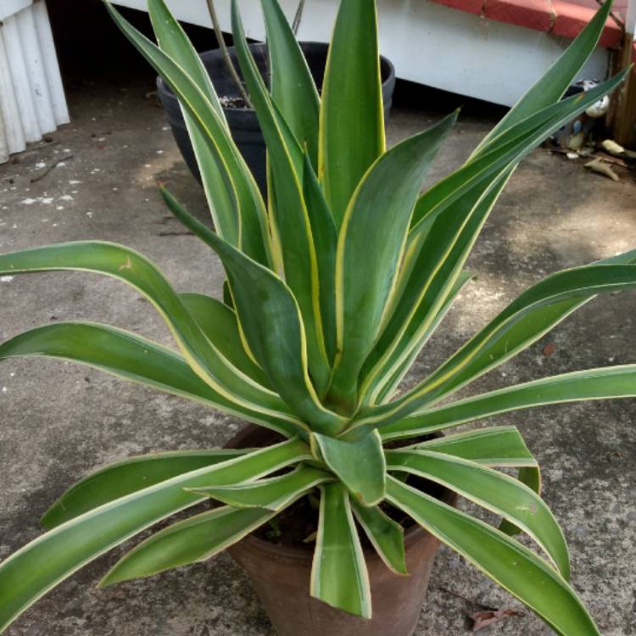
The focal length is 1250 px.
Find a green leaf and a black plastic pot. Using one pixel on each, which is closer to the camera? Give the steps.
Green leaf: at (453, 237), depth ≈ 133.3 cm
Black plastic pot: at (247, 115), depth ≈ 199.2 cm
Compare the depths: 133.3 < 199.2
Answer: green leaf
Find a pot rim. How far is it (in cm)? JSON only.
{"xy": [262, 45], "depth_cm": 225.3}
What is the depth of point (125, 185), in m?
2.34
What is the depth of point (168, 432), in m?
1.76
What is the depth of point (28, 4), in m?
2.37
